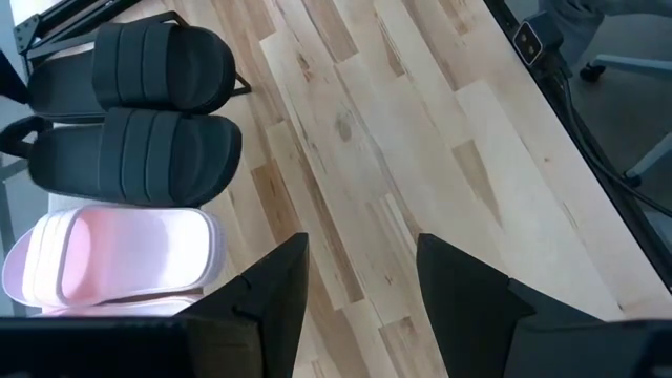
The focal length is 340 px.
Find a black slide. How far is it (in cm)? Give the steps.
Pixel: (154, 159)
Endpoints: (130, 204), (138, 109)
Apparent size = sqrt((138 - 130)^2 + (204 - 109)^2) = 95 px
Real size ≈ 9.0 cm
Distance = focal length * real size / apparent size = 340 * 9.0 / 95 = 32.2 cm
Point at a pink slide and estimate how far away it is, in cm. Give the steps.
Pixel: (101, 253)
Endpoints: (104, 205), (119, 298)
Apparent size = sqrt((119 - 104)^2 + (298 - 205)^2) = 94 px
Real size ≈ 9.1 cm
Distance = focal length * real size / apparent size = 340 * 9.1 / 94 = 32.9 cm
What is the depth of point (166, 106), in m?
0.34
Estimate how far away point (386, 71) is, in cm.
48.7
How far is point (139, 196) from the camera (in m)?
0.32
